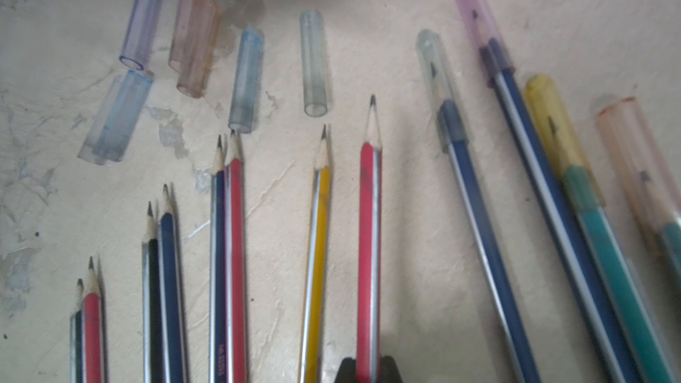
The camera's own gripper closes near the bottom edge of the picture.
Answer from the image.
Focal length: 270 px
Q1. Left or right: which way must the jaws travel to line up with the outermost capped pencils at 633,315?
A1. right

